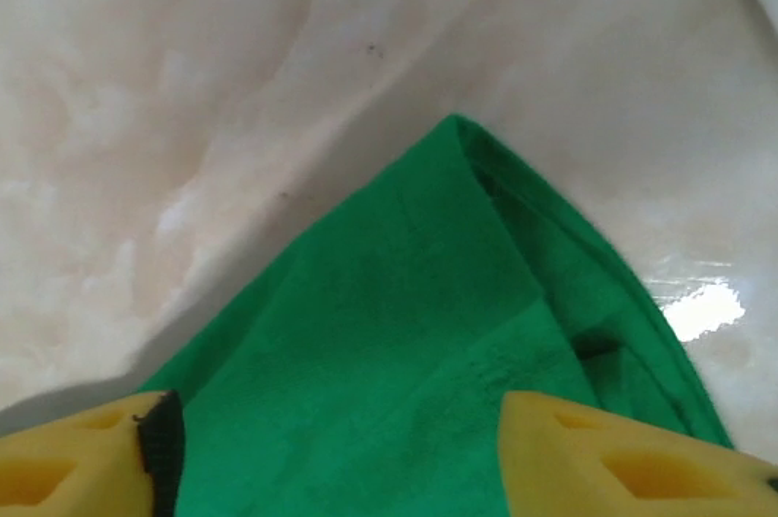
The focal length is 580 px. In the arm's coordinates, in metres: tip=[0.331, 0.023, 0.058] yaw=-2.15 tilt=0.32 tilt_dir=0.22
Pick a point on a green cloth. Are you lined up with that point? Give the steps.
Green cloth: pixel (344, 387)
Where the gripper would land: (380, 315)
Error right in the picture ~ -0.008 m
Error up in the picture ~ -0.020 m
Picture right, in the arm's axes = (cos(yaw), sin(yaw)) = (cos(-2.15), sin(-2.15)) = (-0.547, -0.837)
Picture up, in the arm's axes = (-sin(yaw), cos(yaw)) = (0.837, -0.547)
Move = error right * picture right + error up * picture up = -0.008 * (-0.547, -0.837) + (-0.020) * (0.837, -0.547) = (-0.012, 0.018) m
New position = tip + move = (0.331, 0.023) + (-0.012, 0.018) = (0.319, 0.041) m
Distance to move = sqrt((-0.012)**2 + 0.018**2) = 0.022 m
Lined up (within 0.02 m)? 0.022 >= 0.02, so no
